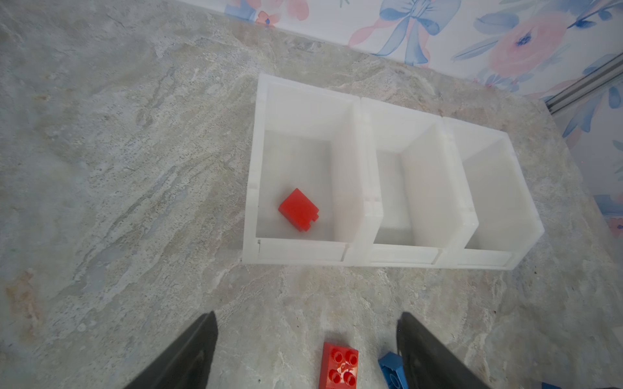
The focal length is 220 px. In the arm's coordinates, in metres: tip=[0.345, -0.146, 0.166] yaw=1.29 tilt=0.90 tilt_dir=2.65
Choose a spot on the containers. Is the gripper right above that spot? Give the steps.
Containers: at (362, 100)
Where the gripper would land: (266, 312)
Gap right in the picture ≈ 0.091 m
Gap up in the picture ≈ 0.215 m
Picture right, in the arm's axes = (cos(yaw), sin(yaw)) = (cos(1.29), sin(1.29)) = (0.277, 0.961)
Picture up, in the arm's axes = (-sin(yaw), cos(yaw)) = (-0.961, 0.277)
Move = gap right × picture right + gap up × picture up = 0.091 × (0.277, 0.961) + 0.215 × (-0.961, 0.277) = (-0.181, 0.147) m
Target = tip + move = (0.345, -0.146) + (-0.181, 0.147) = (0.164, 0.001) m
Distance to move = √((-0.181)² + 0.147²) = 0.233 m
Lined up (within 0.02 m)? 0.233 ≥ 0.02, so no
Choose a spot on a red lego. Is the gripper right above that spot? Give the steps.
Red lego: at (299, 209)
Where the gripper would land: (266, 312)
Gap right in the picture ≈ 0.029 m
Gap up in the picture ≈ 0.103 m
Picture right, in the arm's axes = (cos(yaw), sin(yaw)) = (cos(1.29), sin(1.29)) = (0.277, 0.961)
Picture up, in the arm's axes = (-sin(yaw), cos(yaw)) = (-0.961, 0.277)
Move = gap right × picture right + gap up × picture up = 0.029 × (0.277, 0.961) + 0.103 × (-0.961, 0.277) = (-0.091, 0.056) m
Target = tip + move = (0.345, -0.146) + (-0.091, 0.056) = (0.254, -0.090) m
Distance to move = √((-0.091)² + 0.056²) = 0.107 m
Lined up (within 0.02 m)? 0.107 ≥ 0.02, so no
